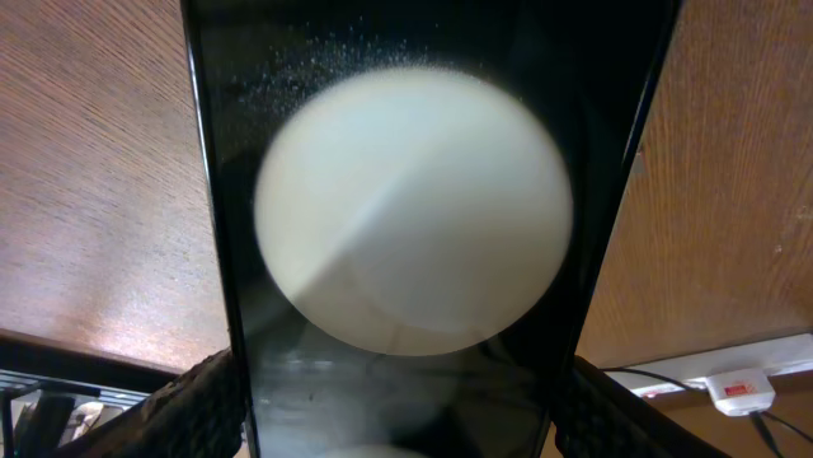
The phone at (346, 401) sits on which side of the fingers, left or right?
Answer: Easy: left.
